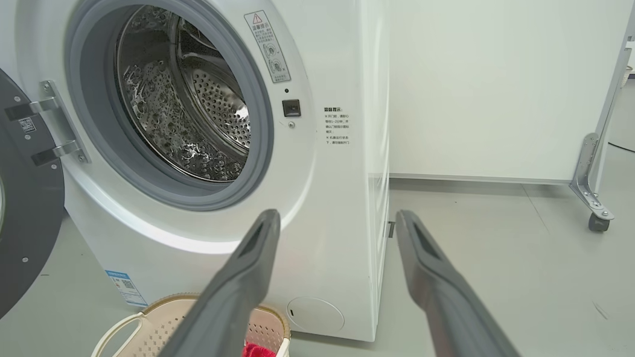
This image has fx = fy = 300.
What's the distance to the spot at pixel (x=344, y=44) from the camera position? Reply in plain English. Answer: About 323 mm.
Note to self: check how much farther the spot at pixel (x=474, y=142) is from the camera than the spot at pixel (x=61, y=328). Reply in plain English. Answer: 242 mm.
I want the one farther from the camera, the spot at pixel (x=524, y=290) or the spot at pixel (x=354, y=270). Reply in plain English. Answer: That's the spot at pixel (x=524, y=290).
